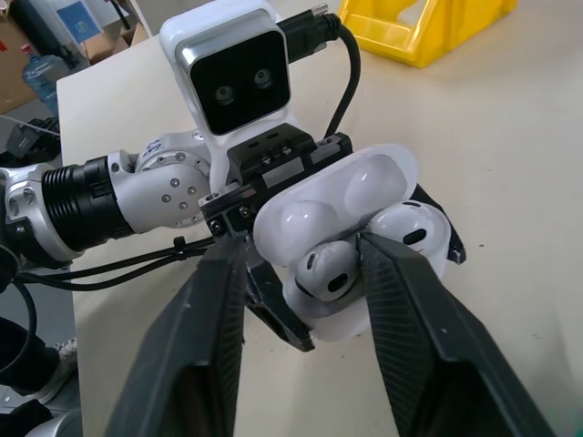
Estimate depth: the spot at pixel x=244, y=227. 15.9 cm
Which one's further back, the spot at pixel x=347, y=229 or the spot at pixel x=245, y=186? the spot at pixel x=245, y=186
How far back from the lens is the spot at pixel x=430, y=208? 10.4 cm
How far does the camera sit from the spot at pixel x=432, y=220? 10.1 cm
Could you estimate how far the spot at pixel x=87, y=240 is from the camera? 23.4 cm
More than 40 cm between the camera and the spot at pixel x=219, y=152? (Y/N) N
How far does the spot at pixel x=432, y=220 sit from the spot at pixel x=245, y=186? 8.6 cm
